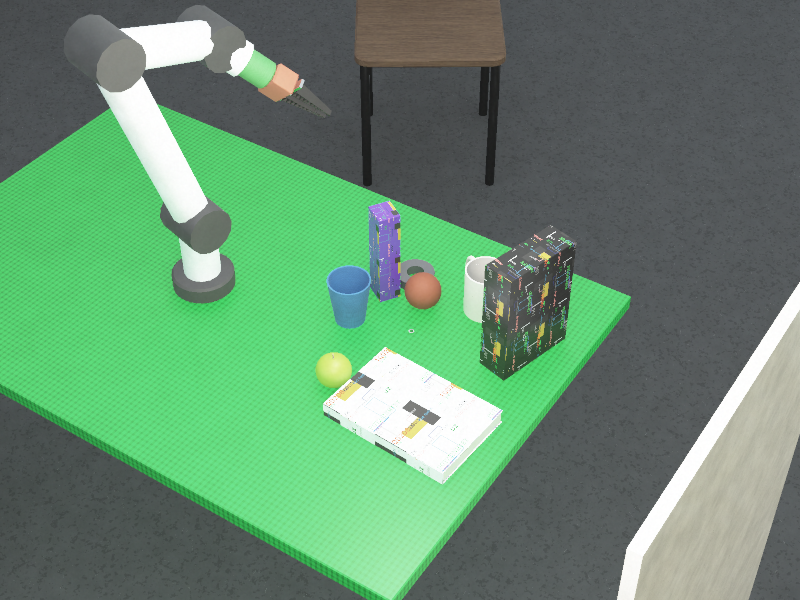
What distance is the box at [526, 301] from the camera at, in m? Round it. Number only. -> 2.1
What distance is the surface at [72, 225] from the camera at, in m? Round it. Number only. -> 2.5
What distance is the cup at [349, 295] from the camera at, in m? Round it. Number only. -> 2.2
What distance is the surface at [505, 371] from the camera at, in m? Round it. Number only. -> 2.2
